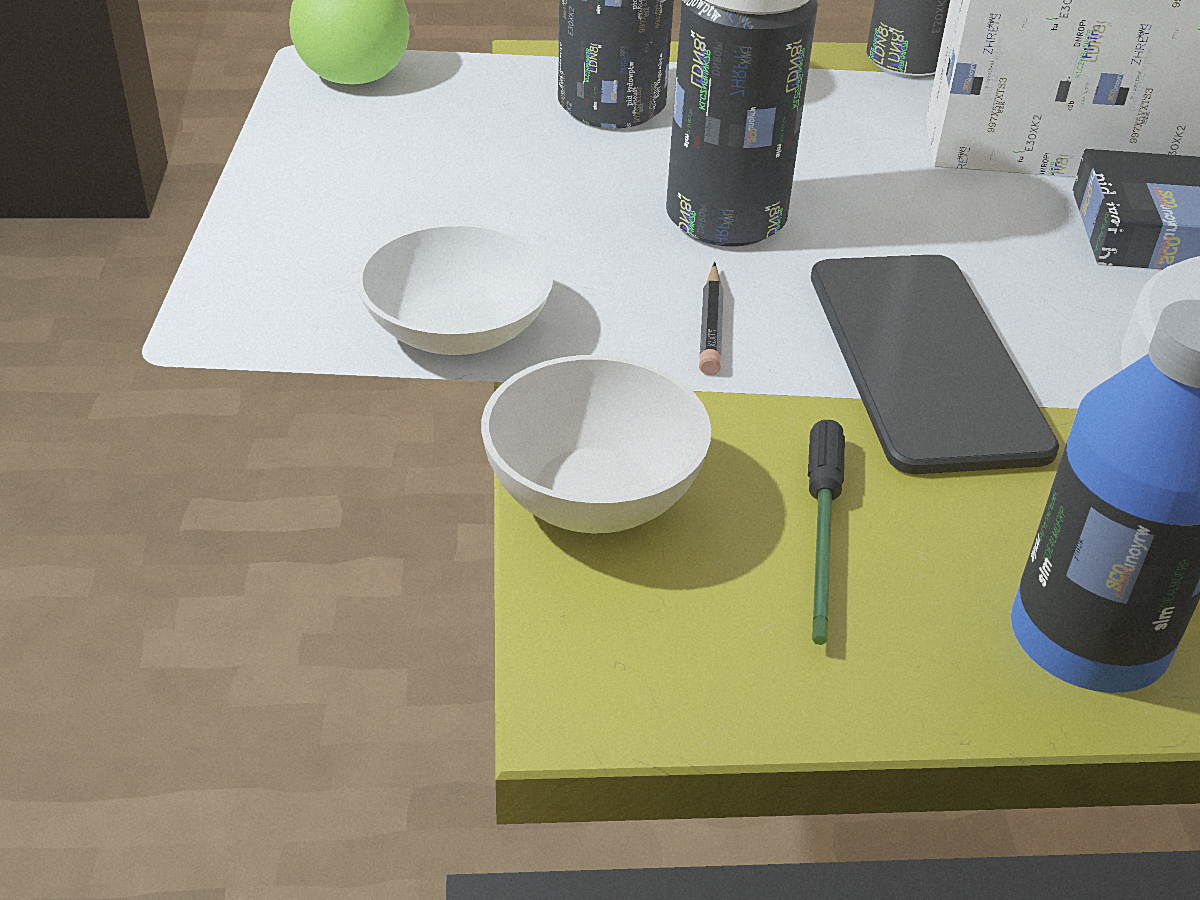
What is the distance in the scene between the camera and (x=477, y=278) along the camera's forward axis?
2.240ft

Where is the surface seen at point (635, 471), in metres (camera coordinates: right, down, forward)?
(0.015, 0.009, 0.588)

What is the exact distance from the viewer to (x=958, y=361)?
25.43 inches

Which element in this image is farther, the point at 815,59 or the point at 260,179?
the point at 815,59

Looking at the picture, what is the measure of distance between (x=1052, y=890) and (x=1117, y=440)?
180 mm

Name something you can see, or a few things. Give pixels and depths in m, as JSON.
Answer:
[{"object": "bowl", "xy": [595, 441], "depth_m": 0.598}, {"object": "phone", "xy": [930, 366], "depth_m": 0.642}]

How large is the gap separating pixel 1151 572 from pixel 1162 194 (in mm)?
327

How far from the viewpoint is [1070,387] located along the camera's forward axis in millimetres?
648

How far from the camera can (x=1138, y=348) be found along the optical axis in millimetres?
634

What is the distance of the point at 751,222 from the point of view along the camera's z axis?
712mm

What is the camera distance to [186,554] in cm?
177.2

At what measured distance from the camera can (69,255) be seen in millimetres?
2261

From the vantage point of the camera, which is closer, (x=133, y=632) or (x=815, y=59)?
(x=815, y=59)

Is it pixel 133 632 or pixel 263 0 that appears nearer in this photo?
pixel 133 632

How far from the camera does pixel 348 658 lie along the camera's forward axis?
1.654 metres

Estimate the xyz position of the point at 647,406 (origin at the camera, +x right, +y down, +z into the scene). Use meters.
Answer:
(0.020, -0.018, 0.593)

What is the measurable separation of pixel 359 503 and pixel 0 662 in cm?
47.0

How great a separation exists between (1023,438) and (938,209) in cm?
19.9
